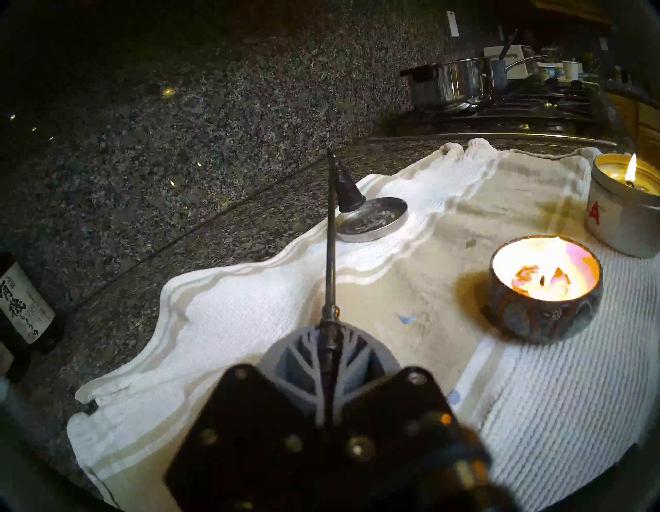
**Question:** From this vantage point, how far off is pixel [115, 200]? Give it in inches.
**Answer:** 14 inches

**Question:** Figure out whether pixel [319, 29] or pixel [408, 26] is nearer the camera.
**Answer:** pixel [319, 29]

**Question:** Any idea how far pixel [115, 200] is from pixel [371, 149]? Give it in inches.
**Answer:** 20 inches

